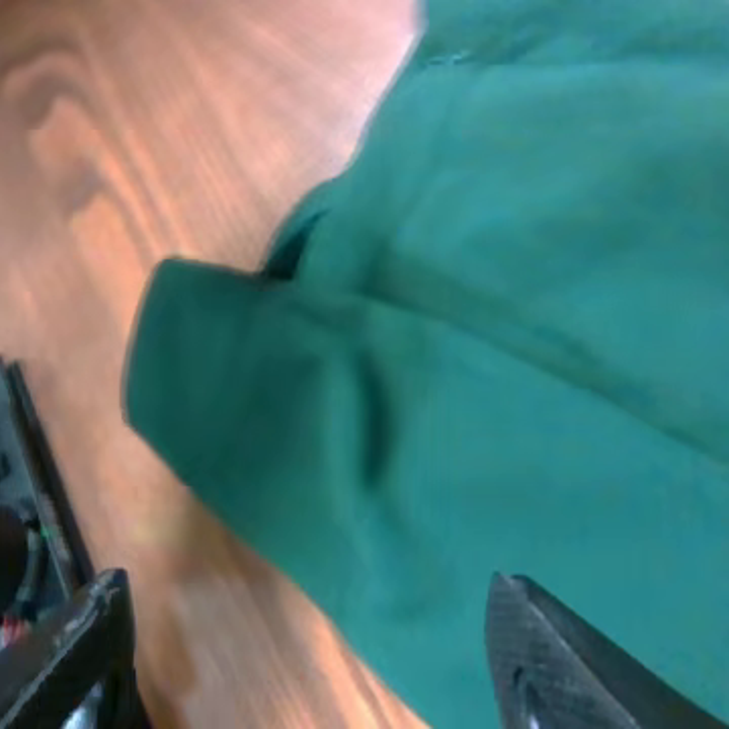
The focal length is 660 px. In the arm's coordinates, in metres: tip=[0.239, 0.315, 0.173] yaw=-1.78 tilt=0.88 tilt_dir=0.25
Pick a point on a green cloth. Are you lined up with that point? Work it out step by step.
Green cloth: at (586, 365)
Spot straight below the gripper: (553, 597)
Gap right in the picture ≈ 0.021 m
Gap up in the picture ≈ 0.084 m
Picture right, in the arm's axes = (cos(yaw), sin(yaw)) = (cos(-1.78), sin(-1.78)) = (-0.208, -0.978)
Picture up, in the arm's axes = (-sin(yaw), cos(yaw)) = (0.978, -0.208)
Move = gap right × picture right + gap up × picture up = 0.021 × (-0.208, -0.978) + 0.084 × (0.978, -0.208) = (0.078, -0.038) m
Target = tip + move = (0.239, 0.315) + (0.078, -0.038) = (0.317, 0.277) m
Distance to move = √(0.078² + (-0.038)²) = 0.087 m
Lined up (within 0.02 m)? 0.087 ≥ 0.02, so no
